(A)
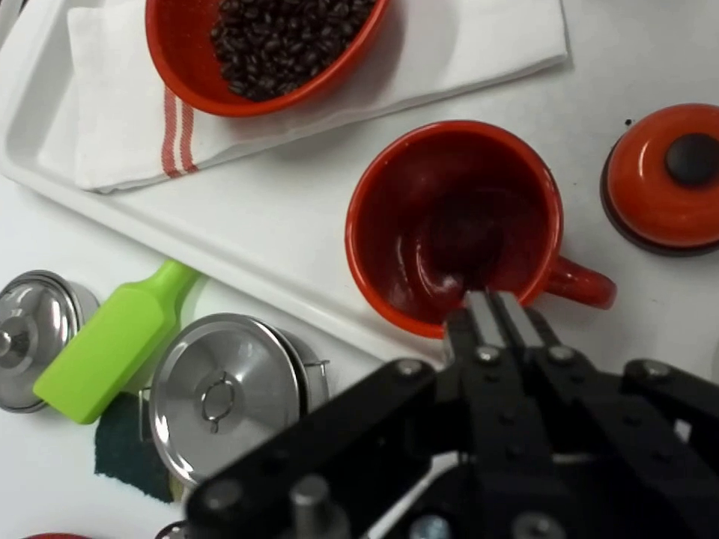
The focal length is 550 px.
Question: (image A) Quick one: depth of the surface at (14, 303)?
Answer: Maybe 15.5 in.

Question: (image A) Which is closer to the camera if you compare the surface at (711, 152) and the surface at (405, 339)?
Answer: The surface at (711, 152) is closer to the camera.

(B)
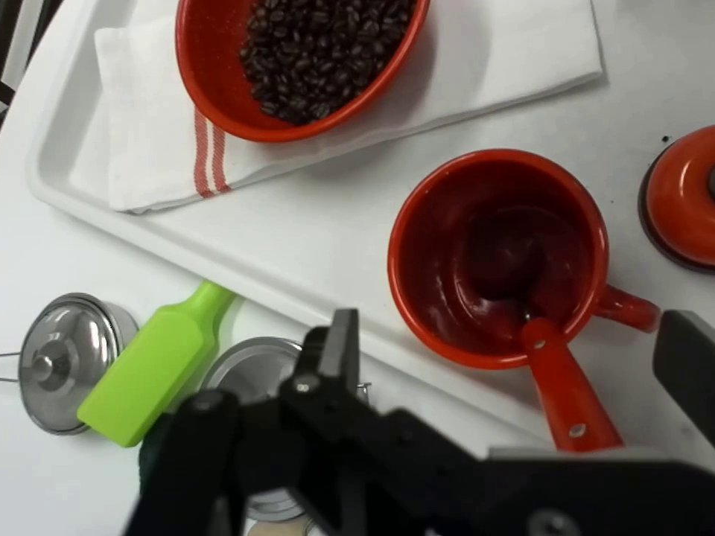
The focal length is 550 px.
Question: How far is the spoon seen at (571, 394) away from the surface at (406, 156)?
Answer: roughly 8.0 in

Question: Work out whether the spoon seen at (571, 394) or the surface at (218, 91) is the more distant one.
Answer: The surface at (218, 91), it's more distant.

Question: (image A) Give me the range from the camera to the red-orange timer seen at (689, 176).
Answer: Estimated at 8.8 in.

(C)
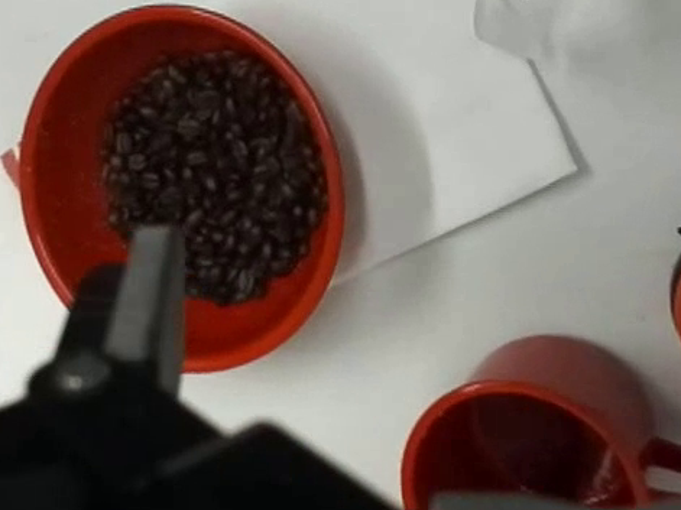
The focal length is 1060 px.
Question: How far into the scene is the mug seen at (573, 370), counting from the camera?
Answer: Around 16.6 in.

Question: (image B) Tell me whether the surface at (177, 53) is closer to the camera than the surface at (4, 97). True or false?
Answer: true

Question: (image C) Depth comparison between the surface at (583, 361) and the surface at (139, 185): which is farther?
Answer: The surface at (139, 185), it's more distant.

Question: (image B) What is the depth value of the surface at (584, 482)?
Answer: It's 3.5 in away.

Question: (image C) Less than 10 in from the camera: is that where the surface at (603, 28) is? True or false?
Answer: false

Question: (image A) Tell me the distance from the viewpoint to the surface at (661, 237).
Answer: About 9.4 in from the camera.

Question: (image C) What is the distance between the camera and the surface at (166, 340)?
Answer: Around 5.1 in.

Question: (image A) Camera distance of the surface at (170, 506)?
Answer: Roughly 13.7 in.

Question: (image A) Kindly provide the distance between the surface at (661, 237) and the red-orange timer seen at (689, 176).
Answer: approx 1.2 in

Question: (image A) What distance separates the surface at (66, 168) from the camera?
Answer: It's 17.0 in away.

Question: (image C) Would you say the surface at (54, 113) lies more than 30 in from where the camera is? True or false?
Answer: false

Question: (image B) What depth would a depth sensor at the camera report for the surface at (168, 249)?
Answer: Roughly 14.6 in.

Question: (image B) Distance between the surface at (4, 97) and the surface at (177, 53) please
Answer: ~32.6 in

